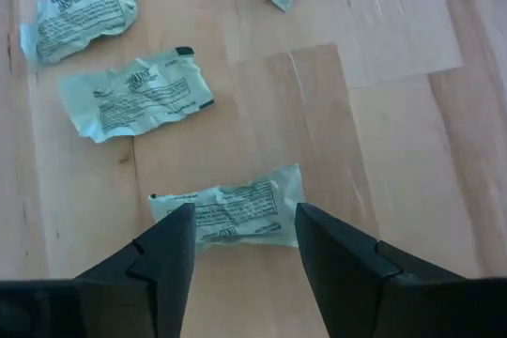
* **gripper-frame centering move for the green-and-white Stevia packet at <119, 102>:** left: 5.2 cm and up: 3.7 cm
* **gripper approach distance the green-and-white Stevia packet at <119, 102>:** 2.7 cm
